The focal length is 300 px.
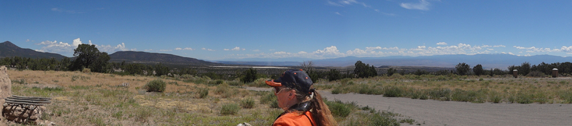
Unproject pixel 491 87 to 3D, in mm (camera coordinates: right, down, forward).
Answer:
(15287, 1827, 23446)

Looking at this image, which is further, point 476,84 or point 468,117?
point 476,84

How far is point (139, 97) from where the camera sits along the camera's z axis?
12.3 metres

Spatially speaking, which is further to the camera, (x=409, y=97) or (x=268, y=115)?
(x=409, y=97)

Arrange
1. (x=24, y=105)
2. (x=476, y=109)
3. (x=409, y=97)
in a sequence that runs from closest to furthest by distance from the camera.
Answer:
(x=24, y=105) → (x=476, y=109) → (x=409, y=97)

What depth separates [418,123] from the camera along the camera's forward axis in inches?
345

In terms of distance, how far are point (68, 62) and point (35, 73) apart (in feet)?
126

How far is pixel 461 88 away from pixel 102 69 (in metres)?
49.9

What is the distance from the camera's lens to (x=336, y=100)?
1364 centimetres

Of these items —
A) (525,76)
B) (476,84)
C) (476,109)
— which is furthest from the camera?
(525,76)

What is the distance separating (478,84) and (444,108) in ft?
58.0

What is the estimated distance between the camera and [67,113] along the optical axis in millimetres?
7293

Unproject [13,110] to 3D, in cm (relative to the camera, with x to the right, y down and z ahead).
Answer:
(-557, 97, 580)

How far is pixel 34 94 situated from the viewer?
33.4 feet

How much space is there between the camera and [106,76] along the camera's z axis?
83.1ft

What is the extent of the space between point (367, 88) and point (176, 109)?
14.4 meters

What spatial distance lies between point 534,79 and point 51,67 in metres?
67.9

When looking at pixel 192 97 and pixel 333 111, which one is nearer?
pixel 333 111

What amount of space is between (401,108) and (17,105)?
11680mm

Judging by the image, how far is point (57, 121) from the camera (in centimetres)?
645

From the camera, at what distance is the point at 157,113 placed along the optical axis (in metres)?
8.59

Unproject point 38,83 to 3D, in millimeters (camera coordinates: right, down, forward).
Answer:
(-13401, 1104, 15478)

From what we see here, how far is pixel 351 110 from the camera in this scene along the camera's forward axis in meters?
10.7
